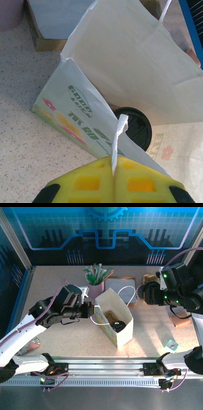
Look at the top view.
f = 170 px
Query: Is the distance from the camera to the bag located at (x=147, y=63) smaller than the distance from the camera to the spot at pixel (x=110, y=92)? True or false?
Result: True
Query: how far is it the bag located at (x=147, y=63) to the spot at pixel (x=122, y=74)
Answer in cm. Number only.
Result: 5.4
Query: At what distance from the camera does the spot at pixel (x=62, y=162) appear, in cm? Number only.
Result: 36.1
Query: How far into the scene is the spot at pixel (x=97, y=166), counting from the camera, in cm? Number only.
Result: 7.8
